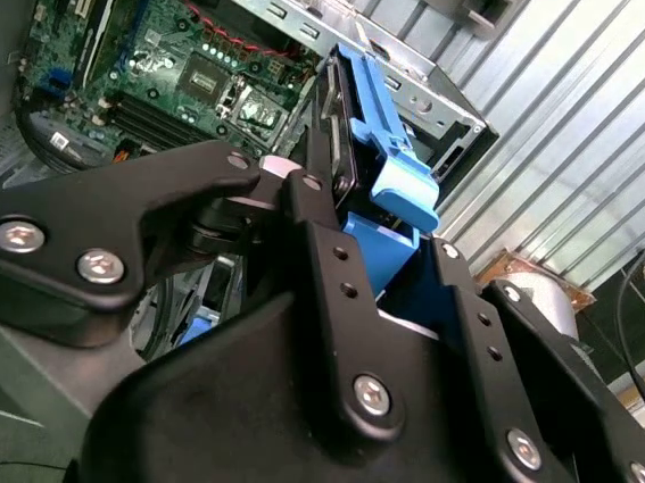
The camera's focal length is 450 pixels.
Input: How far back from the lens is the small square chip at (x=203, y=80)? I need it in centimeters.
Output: Approx. 43.3 cm
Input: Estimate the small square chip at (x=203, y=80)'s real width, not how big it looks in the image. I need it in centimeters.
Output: Approx. 4.0 cm
